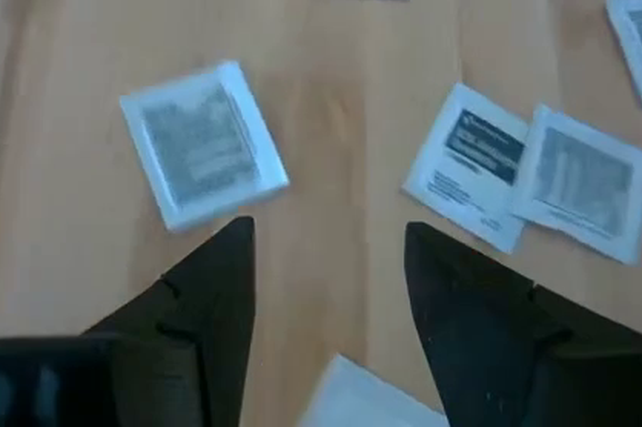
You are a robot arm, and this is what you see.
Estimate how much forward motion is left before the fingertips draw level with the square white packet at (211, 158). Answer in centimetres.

8.4 cm from the fingertips.

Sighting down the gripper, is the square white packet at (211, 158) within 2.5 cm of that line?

No

